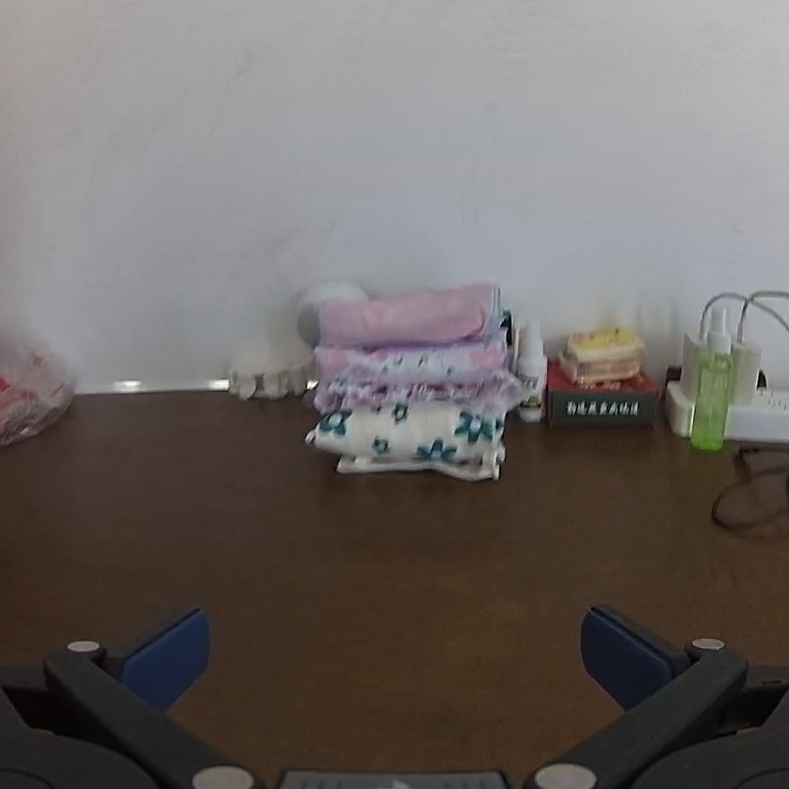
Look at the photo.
Question: If the image is split into two equal columns numbered 0 and 1 from the right, which holds the power strip, column 0 or column 1? Format: JSON
Answer: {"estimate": "column 0"}

Question: Counting pixel columns from the left edge, does the power strip come before the middle column? Format: JSON
Answer: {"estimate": "no"}

